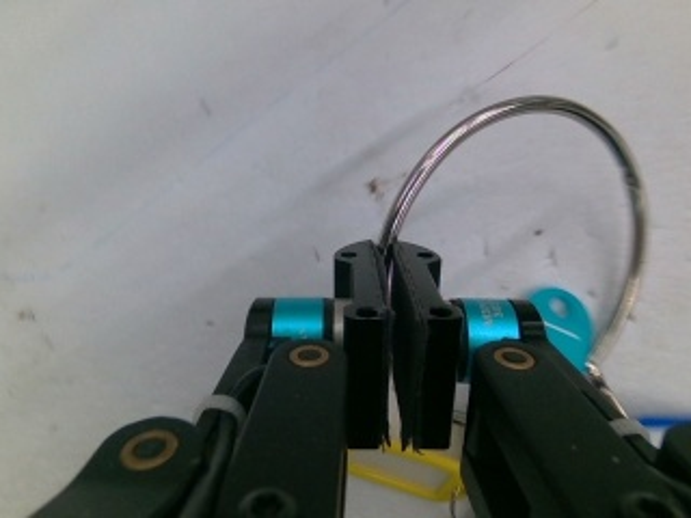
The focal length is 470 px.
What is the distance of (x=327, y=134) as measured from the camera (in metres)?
0.15

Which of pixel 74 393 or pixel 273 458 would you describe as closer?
pixel 273 458

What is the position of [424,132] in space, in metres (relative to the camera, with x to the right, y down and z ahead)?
(0.025, -0.040, 0.148)

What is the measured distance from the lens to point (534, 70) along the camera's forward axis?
14.9 centimetres

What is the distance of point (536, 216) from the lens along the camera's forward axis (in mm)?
148

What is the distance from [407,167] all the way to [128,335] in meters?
0.10

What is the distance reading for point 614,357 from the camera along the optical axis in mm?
148

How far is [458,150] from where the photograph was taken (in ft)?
0.48

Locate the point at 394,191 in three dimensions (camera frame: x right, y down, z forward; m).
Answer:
(0.015, -0.021, 0.147)

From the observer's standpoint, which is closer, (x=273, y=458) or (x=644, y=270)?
(x=273, y=458)

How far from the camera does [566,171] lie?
0.15 m

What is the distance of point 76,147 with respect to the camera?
0.14 metres

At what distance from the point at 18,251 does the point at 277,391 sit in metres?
0.13

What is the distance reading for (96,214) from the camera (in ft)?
0.47

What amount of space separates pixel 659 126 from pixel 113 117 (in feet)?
0.57

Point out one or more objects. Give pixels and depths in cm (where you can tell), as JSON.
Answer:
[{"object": "key ring", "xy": [625, 195]}, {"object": "teal tag", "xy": [560, 318], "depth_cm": 14.3}]

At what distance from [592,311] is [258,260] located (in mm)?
106
